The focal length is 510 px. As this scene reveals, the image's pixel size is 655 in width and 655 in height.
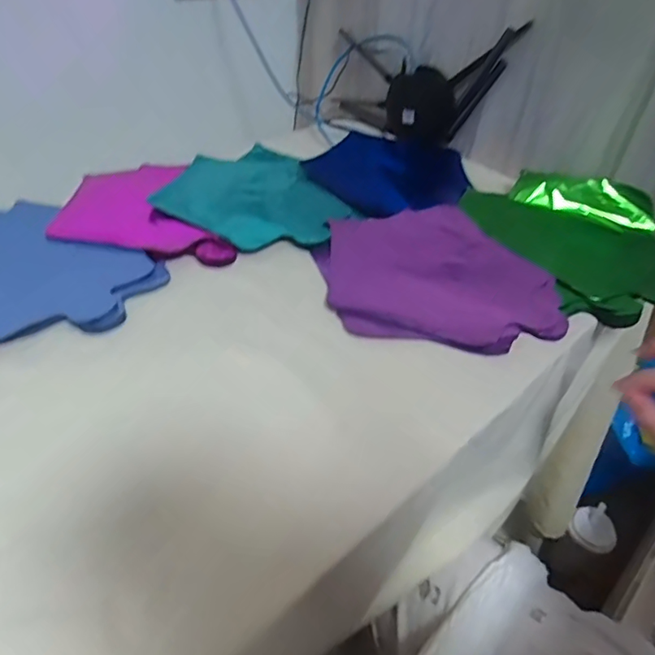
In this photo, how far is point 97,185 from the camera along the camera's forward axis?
654 mm

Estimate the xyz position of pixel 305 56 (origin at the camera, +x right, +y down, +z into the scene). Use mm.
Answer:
(-40, -488, 916)

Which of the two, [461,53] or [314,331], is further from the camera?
[461,53]

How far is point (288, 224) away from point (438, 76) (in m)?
0.363

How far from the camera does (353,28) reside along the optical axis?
850mm

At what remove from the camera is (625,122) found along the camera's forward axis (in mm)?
977

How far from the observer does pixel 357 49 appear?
0.830 metres

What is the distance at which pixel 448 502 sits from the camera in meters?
0.487

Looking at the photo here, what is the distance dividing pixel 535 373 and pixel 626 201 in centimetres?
34.7

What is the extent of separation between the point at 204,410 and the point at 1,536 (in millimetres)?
155

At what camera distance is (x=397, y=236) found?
60.1 cm

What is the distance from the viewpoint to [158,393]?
416 mm

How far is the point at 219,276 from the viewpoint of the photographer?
21.22 inches

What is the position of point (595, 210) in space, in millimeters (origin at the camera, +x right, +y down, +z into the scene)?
(347, -152, 659)

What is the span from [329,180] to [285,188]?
0.070m

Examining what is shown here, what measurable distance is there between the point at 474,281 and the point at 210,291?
11.24 inches

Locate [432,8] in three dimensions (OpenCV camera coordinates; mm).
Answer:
(153, -464, 739)

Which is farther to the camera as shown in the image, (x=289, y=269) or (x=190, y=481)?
(x=289, y=269)

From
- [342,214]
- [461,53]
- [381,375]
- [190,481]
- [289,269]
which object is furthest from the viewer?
[461,53]

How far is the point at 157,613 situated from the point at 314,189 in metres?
0.528

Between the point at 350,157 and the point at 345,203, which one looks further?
the point at 350,157

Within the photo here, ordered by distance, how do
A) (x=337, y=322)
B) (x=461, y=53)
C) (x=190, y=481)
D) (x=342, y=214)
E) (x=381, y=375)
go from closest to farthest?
(x=190, y=481)
(x=381, y=375)
(x=337, y=322)
(x=342, y=214)
(x=461, y=53)

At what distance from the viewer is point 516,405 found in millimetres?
457
